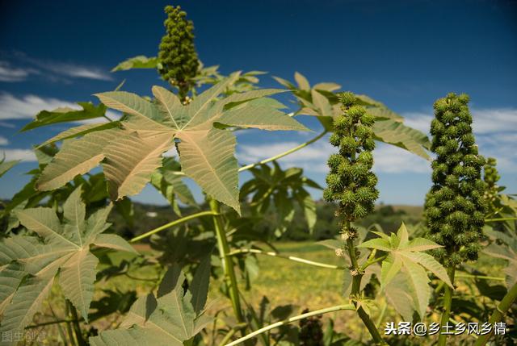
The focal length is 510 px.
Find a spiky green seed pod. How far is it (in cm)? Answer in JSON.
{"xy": [454, 184], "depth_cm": 83.4}
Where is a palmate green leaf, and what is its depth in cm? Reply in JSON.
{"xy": [161, 134], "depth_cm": 81.9}
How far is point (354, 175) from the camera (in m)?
0.715
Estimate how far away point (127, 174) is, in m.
0.720
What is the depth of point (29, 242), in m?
0.917
